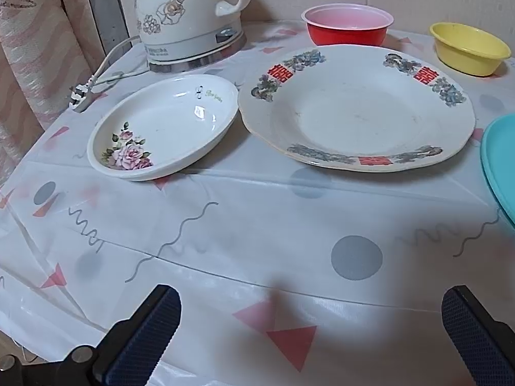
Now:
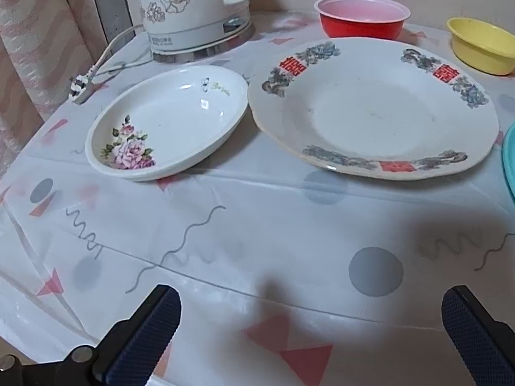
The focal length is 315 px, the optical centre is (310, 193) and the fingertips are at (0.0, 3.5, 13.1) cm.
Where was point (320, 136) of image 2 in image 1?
[305, 137]
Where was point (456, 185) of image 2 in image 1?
[434, 178]
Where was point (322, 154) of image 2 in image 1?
[305, 151]
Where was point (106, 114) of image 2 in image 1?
[106, 121]
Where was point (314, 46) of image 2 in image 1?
[301, 53]
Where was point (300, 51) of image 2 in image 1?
[287, 59]
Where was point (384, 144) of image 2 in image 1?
[366, 142]
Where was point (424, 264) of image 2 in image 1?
[404, 251]
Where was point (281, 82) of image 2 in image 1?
[269, 88]
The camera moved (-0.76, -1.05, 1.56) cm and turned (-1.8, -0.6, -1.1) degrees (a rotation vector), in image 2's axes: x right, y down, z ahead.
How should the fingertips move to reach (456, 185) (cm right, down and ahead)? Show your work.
In image 1: (434, 178)
Lens distortion: too large to triangulate
Depth by eye: about 21.0 cm
Right of the camera: about 10.5 cm
Down from the camera: about -0.6 cm
Offset = (right, down, depth) - fingertips = (10.5, -0.6, 21.0) - (0.0, 3.5, 13.1) = (10.5, -4.1, 7.9) cm
Between the fingers? no
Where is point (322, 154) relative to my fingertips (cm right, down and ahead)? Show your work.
In image 1: (305, 151)
Lens distortion: small
Without the rotation = (305, 151) rotated by (1.8, 0.6, 1.1) degrees = (309, 141)
Parallax in x = 309 - 322 = -13 px
Pixels from centre = 309 - 310 = -1 px
Depth = (focal length * move right - pixels from centre * move ahead) / parallax = (315 * (-0.76) - (-1) * 1.56) / (-13) = (-239.4 - (-1.56)) / (-13) = -237.84 / (-13) = 18.3 cm
Right of the camera = (x - centre x) * depth / focal length = (322 - 310) * 18.3 / 315 = 0.7 cm
Down from the camera = (y - centre y) * depth / focal length = (154 - 193) * 18.3 / 315 = -2.3 cm
Offset = (right, down, depth) - fingertips = (0.7, -2.3, 18.3) - (0.0, 3.5, 13.1) = (0.7, -5.8, 5.2) cm
Between the fingers? no
